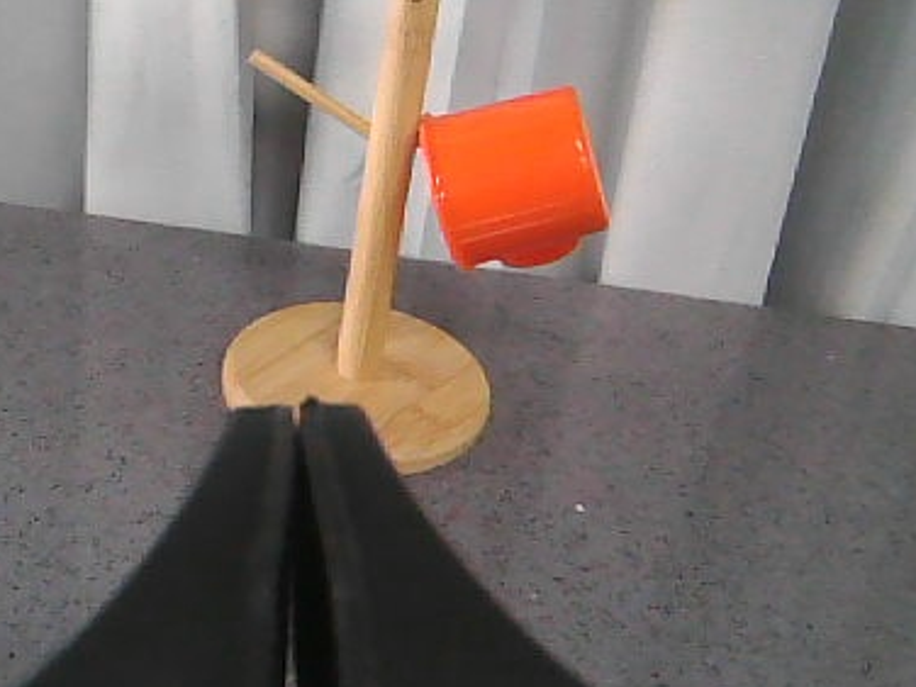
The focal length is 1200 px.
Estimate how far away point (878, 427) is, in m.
0.61
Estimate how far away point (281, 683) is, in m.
0.08
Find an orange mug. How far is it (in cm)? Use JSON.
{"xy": [512, 169], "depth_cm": 50.0}
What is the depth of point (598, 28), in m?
0.66
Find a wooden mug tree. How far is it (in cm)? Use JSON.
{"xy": [356, 352], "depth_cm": 57.3}
